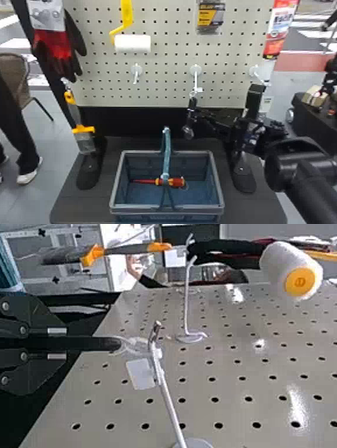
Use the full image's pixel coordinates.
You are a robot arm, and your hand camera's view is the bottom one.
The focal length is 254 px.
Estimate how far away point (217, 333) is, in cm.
33.0
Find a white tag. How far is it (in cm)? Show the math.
Location: (140, 373)
Opposite edges: (130, 377), (153, 371)
Apparent span = sqrt((153 - 130)**2 + (377 - 371)**2) = 24 px
Physical span ~ 1.4 cm
Distance = focal length * physical span / apparent span = 254 * 1.4 / 24 = 14.8 cm
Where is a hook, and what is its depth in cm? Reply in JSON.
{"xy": [171, 407], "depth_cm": 15.5}
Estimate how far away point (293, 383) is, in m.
0.233
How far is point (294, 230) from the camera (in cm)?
373.8
